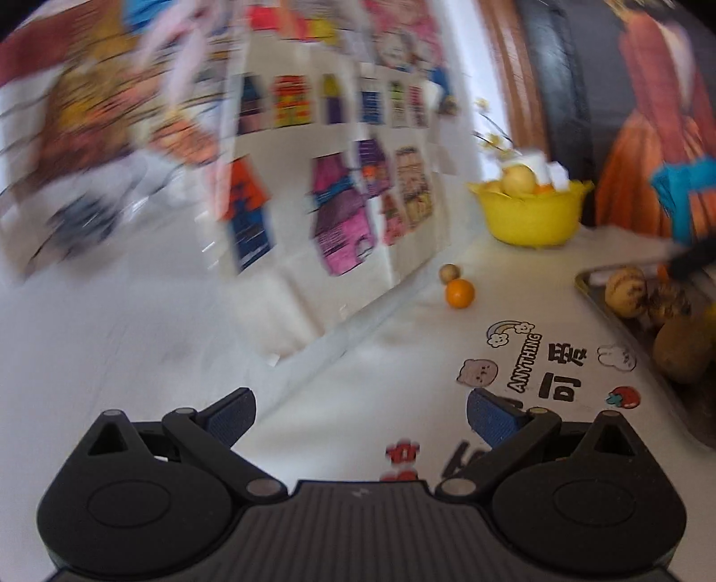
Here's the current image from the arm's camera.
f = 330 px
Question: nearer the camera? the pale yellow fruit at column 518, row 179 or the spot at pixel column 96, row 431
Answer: The spot at pixel column 96, row 431

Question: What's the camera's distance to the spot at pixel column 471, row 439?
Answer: Roughly 20 centimeters

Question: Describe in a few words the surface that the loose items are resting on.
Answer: A white tabletop with printed stickers

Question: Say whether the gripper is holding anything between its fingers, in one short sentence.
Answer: No, there is nothing between the gripper's fingers.

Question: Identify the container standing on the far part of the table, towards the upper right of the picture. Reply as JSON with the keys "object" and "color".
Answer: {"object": "bowl", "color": "yellow"}

